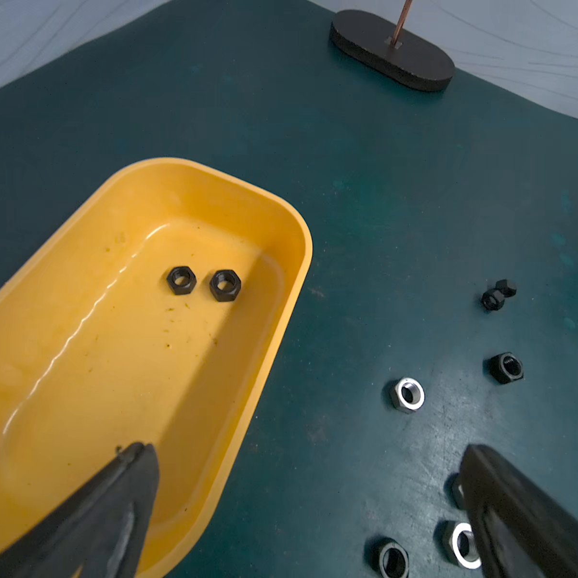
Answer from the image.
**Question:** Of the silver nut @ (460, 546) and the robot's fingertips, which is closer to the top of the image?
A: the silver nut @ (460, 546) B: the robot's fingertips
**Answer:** B: the robot's fingertips

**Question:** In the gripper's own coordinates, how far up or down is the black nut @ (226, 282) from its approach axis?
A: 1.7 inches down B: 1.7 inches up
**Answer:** A: 1.7 inches down

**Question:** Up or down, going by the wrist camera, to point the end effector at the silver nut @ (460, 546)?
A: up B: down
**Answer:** B: down

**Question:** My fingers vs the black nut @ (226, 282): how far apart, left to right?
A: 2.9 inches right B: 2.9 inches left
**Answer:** B: 2.9 inches left

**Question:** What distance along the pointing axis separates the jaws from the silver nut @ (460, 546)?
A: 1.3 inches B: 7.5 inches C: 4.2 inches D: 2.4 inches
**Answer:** D: 2.4 inches

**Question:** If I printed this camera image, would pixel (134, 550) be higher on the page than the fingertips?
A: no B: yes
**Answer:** A: no

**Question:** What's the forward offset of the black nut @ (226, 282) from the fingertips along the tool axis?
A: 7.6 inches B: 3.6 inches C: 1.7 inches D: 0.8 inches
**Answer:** A: 7.6 inches

